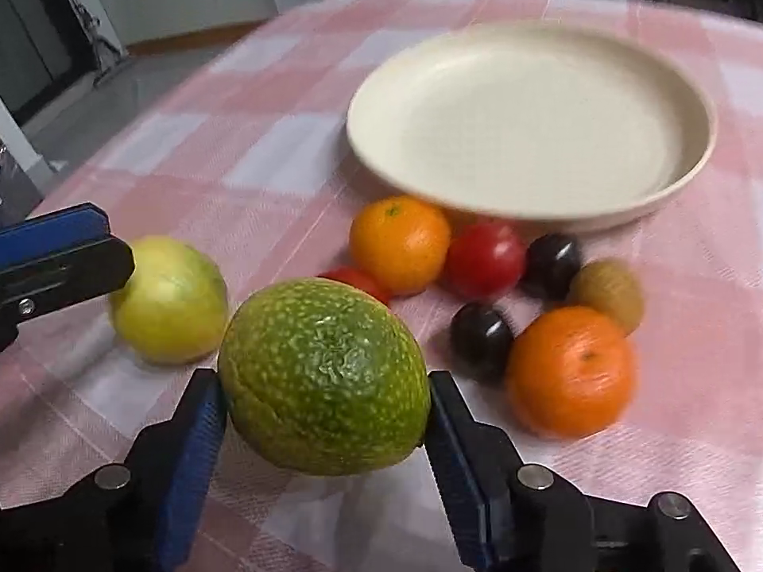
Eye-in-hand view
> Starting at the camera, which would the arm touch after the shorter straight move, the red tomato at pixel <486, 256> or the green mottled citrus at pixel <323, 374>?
the green mottled citrus
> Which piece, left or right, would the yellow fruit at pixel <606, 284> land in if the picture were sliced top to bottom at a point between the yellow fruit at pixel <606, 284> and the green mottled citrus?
right
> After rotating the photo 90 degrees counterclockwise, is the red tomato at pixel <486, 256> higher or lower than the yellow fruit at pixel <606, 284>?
lower
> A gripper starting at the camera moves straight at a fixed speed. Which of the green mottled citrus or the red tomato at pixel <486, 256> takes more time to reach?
the red tomato
